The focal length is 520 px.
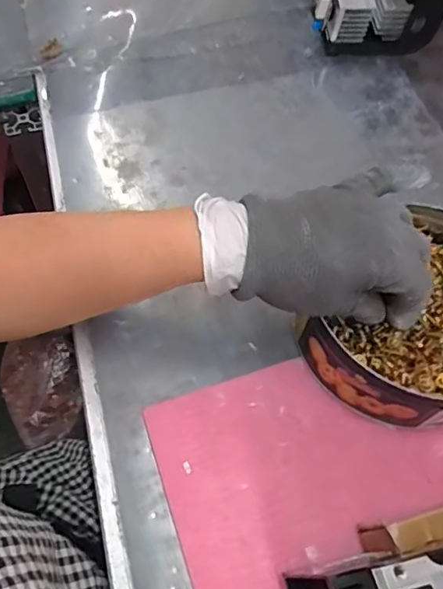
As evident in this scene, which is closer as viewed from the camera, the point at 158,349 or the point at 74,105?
the point at 158,349

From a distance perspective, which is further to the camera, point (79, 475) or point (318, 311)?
point (79, 475)

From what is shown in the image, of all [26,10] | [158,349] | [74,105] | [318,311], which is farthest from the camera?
[26,10]

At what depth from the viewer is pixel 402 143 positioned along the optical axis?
49.7 cm

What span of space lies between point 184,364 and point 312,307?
0.115 m

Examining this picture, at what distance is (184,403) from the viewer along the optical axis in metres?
0.362

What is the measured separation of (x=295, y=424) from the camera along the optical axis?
14.22 inches

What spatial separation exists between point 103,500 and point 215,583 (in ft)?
0.274

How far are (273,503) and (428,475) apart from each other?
0.333ft

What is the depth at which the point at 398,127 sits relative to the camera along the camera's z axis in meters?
0.509

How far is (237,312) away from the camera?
1.323 feet

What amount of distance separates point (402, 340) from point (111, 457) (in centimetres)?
20.7

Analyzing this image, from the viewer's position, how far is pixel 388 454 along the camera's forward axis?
356 millimetres

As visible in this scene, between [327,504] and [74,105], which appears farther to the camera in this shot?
[74,105]

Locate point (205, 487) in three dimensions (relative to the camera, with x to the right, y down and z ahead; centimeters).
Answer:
(-1.2, 12.2, 33.9)

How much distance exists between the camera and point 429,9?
0.509m

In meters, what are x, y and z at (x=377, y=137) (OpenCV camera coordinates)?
(0.145, -0.151, 0.501)

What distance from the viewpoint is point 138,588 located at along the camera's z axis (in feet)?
1.039

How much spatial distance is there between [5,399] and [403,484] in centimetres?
93.9

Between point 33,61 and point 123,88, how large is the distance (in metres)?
0.101

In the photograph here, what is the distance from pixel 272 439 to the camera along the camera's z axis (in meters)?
0.356

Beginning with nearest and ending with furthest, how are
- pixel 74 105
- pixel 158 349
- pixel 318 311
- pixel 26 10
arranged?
pixel 318 311, pixel 158 349, pixel 74 105, pixel 26 10

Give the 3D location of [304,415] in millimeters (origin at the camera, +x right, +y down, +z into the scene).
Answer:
(54, 81, 364)
